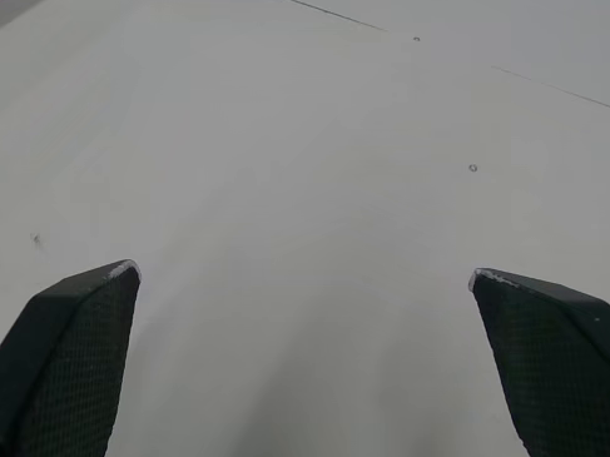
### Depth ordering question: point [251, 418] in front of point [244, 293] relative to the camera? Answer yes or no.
yes

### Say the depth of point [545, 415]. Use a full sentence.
The camera depth at point [545, 415] is 80 mm.

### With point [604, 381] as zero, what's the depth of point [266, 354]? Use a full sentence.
From the viewpoint, point [266, 354] is farther than point [604, 381] by approximately 82 mm.

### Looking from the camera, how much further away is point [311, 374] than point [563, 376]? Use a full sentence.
In this image, point [311, 374] is behind point [563, 376] by roughly 70 mm.

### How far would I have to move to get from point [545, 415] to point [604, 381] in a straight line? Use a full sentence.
Point [545, 415] and point [604, 381] sit about 16 mm from each other.

